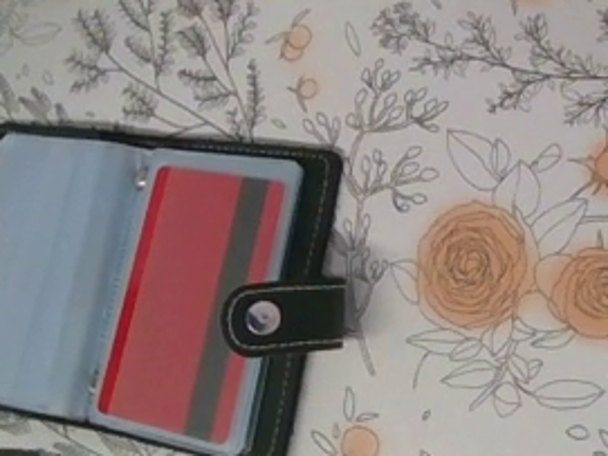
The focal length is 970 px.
**Given 50 centimetres, is the card holder near [142, 295] nearer the camera than that? Return a boolean.**
True

**What distance is the spot at [418, 160] from the camera at?**
31.1 centimetres

**Now find how far the card holder near [142, 295] is from the spot at [378, 59].**
11.3 centimetres

